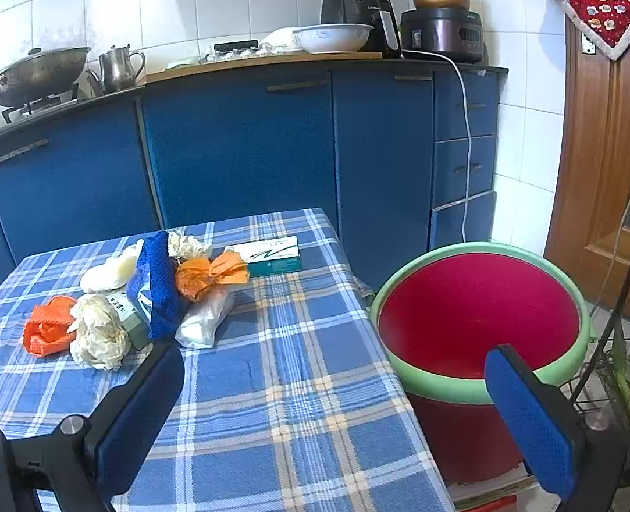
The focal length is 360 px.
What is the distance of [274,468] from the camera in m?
0.195

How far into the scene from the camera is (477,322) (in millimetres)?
471

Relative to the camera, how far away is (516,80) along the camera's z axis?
106.9 cm

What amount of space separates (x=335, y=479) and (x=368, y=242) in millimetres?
945

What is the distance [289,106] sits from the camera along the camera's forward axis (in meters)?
0.794

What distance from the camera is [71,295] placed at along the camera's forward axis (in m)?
0.394

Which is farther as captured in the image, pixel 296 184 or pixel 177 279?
pixel 296 184

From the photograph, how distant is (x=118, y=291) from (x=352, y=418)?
0.270m

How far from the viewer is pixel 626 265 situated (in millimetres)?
855

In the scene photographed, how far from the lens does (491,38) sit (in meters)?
1.078

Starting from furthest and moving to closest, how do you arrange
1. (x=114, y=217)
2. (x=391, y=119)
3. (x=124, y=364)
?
(x=391, y=119) → (x=114, y=217) → (x=124, y=364)

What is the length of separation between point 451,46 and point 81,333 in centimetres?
126.4

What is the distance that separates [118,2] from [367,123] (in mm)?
943

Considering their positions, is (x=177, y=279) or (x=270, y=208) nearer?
(x=177, y=279)

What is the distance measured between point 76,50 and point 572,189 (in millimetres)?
1568

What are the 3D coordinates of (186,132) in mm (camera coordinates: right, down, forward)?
(-280, -261, 701)

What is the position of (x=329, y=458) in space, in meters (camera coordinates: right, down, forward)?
(0.007, 0.127, 0.198)

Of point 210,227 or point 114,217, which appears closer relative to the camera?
point 210,227

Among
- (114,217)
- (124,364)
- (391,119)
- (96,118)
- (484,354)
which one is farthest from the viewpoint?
(391,119)

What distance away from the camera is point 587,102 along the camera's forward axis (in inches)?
31.97

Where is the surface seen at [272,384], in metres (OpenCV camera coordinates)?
(-0.033, 0.097, 0.259)

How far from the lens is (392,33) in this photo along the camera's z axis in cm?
93.7

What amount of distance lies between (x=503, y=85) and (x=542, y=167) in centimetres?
35.6
